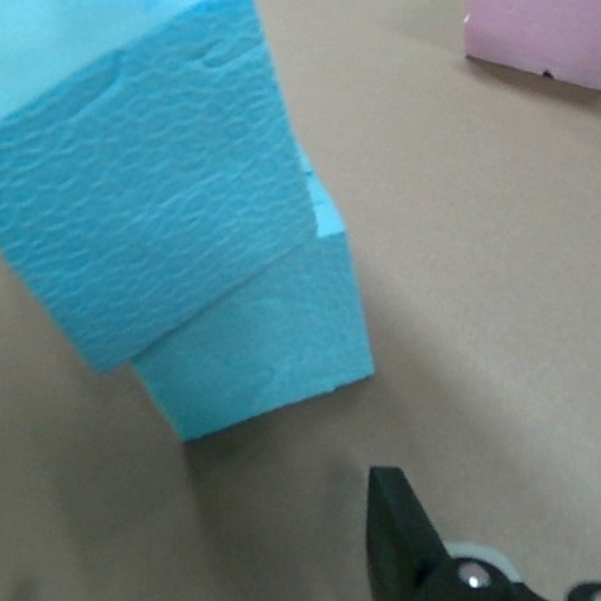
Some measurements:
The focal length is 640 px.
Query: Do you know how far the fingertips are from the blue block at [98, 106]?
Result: 101 mm
